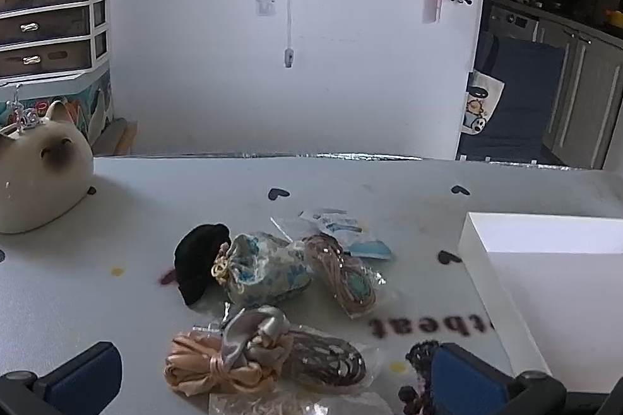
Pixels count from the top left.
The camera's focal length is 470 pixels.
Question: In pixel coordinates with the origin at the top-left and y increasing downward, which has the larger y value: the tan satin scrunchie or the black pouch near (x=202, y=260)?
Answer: The tan satin scrunchie

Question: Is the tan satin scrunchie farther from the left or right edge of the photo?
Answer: Right

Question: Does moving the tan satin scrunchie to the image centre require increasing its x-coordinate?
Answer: Yes

